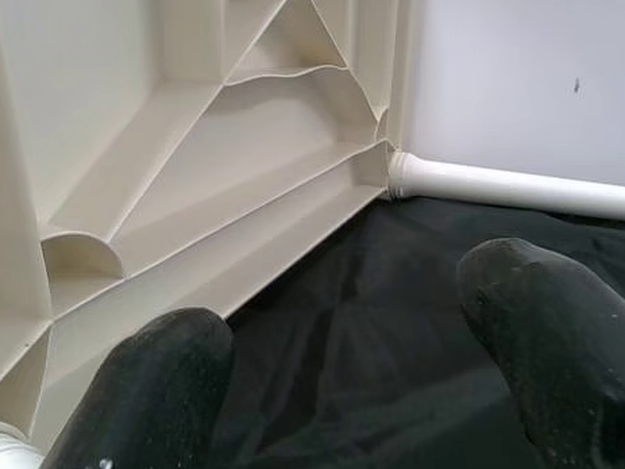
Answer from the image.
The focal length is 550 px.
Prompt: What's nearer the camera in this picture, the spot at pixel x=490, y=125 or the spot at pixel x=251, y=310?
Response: spot at pixel x=251, y=310

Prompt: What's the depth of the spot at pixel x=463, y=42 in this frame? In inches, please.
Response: 21.5

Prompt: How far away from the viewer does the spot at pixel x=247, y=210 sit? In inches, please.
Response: 11.5

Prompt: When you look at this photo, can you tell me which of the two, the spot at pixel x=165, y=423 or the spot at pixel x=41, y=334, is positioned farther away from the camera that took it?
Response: spot at pixel x=41, y=334

